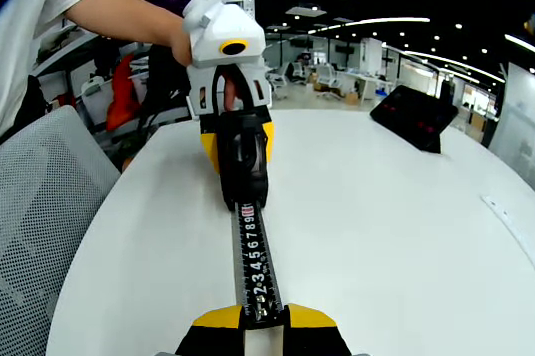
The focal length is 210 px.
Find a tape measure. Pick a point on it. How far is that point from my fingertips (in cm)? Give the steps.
Where the fingertips would meet: pixel (271, 296), depth ≈ 12.5 cm
Tape measure: pixel (263, 308), depth ≈ 11.1 cm
Forward = object depth − fingertip depth = 11.1 − 12.5 = -1.4 cm
Right of the fingertips ≈ -0.5 cm
Down from the fingertips ≈ 0.1 cm
Straight-line distance = √(forward² + right² + down²) = √((-1.4)² + (-0.5)² + 0.1²) = 1.5 cm
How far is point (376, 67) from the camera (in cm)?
413.8
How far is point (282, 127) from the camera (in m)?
0.41
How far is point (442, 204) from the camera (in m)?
0.20
